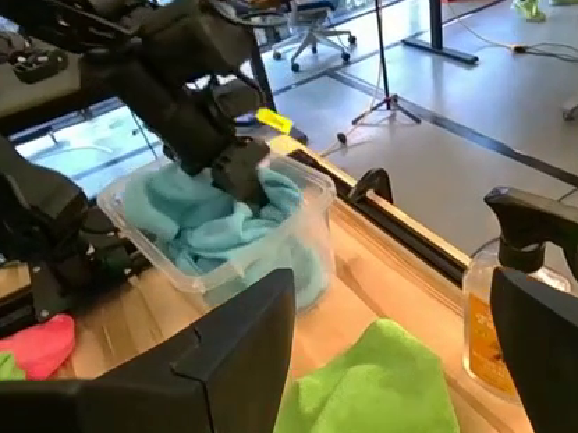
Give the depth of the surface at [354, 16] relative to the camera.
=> around 3835 millimeters
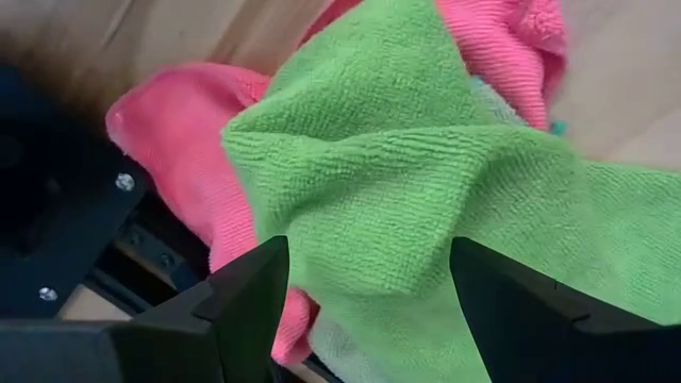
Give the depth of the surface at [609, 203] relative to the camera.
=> around 168 millimeters
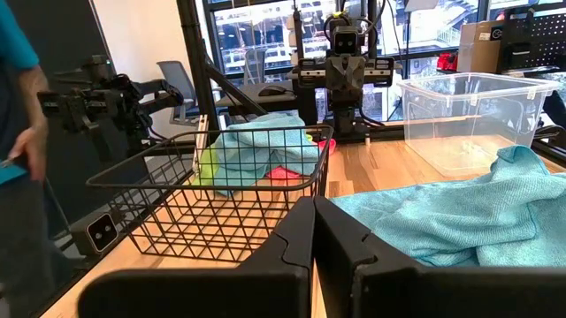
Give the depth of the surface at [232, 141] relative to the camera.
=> around 595 millimeters
